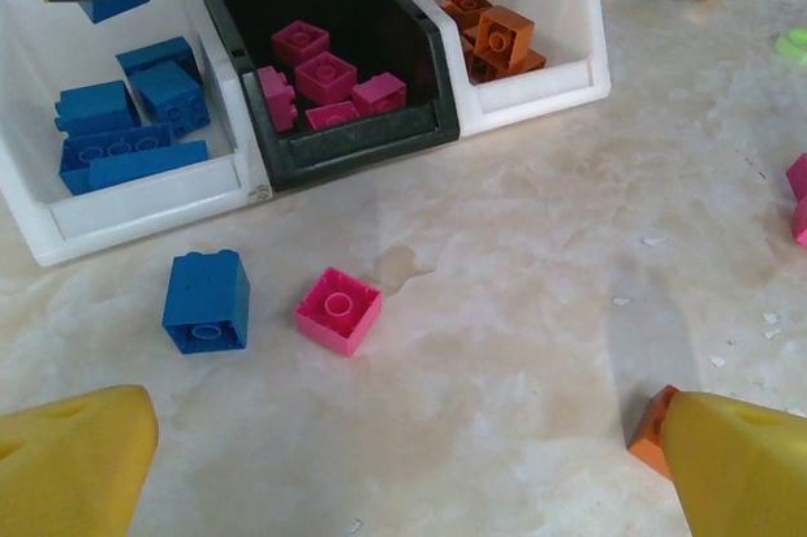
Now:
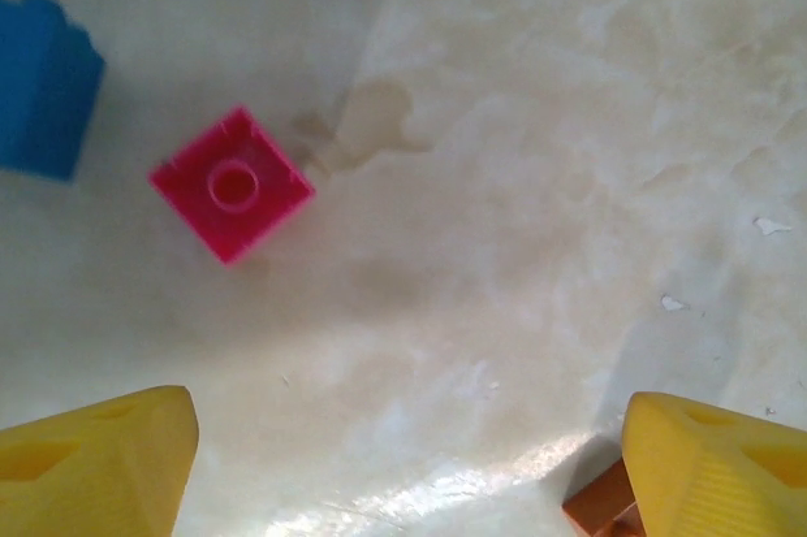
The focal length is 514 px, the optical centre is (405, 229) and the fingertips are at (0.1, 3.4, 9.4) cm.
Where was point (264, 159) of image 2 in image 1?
[350, 288]
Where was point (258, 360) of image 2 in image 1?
[379, 413]
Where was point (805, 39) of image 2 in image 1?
[609, 153]
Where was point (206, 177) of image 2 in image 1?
[323, 304]
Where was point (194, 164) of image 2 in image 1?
[315, 300]
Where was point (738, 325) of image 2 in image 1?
[672, 299]
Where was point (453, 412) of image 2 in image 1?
[518, 408]
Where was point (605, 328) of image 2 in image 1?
[587, 327]
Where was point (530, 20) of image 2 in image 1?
[458, 195]
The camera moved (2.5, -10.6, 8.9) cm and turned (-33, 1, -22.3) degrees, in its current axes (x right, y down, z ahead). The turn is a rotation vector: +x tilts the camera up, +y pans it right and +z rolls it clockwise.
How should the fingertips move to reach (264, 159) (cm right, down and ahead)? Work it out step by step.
Match in image 1: (350, 288)
Lens distortion: small
Without the rotation = (350, 288) rotated by (33, -1, 22.3) degrees = (376, -51)
Shift in y = -51 - 159 = -210 px
Pixels from centre = -51 - 229 = -280 px
Depth = (focal length × move down - pixels from centre × move ahead) / shift = (514 × (-10.6) - (-280) × 8.9) / (-210) = (-5448.4 - (-2492)) / (-210) = -2956.4 / (-210) = 14.1 cm
Right of the camera = (x - centre x) × depth / focal length = (264 - 405) × 14.1 / 514 = -3.9 cm
Down from the camera = (y - centre y) × depth / focal length = (159 - 229) × 14.1 / 514 = -1.9 cm
Offset = (right, down, depth) - fingertips = (-3.9, -1.9, 14.1) - (0.1, 3.4, 9.4) = (-4.0, -5.3, 4.7) cm
Would the fingertips close on that exact spot? no
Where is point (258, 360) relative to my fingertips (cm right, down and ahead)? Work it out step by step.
Match in image 1: (379, 413)
Lens distortion: small
Without the rotation = (379, 413) rotated by (33, -1, 22.3) degrees = (362, 90)
Shift in y = 90 - 360 = -270 px
Pixels from centre = 90 - 229 = -139 px
Depth = (focal length × move down - pixels from centre × move ahead) / shift = (514 × (-10.6) - (-139) × 8.9) / (-270) = (-5448.4 - (-1237.1)) / (-270) = -4211.3 / (-270) = 15.6 cm
Right of the camera = (x - centre x) × depth / focal length = (258 - 405) × 15.6 / 514 = -4.5 cm
Down from the camera = (y - centre y) × depth / focal length = (360 - 229) × 15.6 / 514 = 4.0 cm
Offset = (right, down, depth) - fingertips = (-4.5, 4.0, 15.6) - (0.1, 3.4, 9.4) = (-4.6, 0.6, 6.2) cm
Would the fingertips close on that exact spot? no
